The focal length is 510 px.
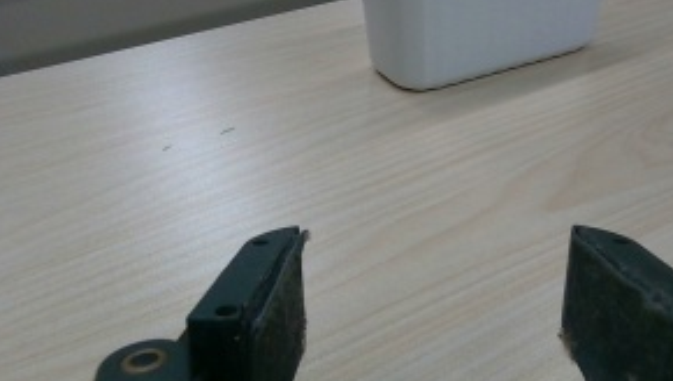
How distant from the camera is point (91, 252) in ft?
0.710

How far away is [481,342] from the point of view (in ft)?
0.495

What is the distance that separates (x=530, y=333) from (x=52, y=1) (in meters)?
1.538

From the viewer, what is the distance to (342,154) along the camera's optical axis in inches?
10.09

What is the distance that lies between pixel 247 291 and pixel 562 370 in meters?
0.107

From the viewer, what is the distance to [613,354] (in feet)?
0.259

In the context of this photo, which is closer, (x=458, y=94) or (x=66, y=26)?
(x=458, y=94)

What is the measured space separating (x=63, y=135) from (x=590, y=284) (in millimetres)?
309

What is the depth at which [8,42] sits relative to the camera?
1.397 metres

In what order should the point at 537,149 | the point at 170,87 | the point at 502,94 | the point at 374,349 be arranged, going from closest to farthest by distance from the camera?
the point at 374,349 → the point at 537,149 → the point at 502,94 → the point at 170,87

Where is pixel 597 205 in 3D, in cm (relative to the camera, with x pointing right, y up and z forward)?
(10.8, -0.6, 19.7)

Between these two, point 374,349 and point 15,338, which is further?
point 15,338

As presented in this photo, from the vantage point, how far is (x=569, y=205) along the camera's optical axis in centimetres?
20.0

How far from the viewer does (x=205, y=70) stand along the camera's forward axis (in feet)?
1.225

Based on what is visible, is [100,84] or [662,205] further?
[100,84]

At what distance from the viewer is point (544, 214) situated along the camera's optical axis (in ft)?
0.647

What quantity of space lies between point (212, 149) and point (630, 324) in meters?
0.235

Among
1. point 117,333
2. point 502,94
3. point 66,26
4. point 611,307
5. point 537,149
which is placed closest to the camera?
point 611,307

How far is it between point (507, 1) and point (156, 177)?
0.691ft

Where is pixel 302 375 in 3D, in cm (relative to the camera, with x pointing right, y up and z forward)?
(-1.0, -5.6, 15.2)

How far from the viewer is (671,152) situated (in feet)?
0.725

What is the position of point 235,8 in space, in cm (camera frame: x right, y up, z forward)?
(-28.4, 52.4, 153.9)

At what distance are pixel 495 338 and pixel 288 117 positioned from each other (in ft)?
0.612
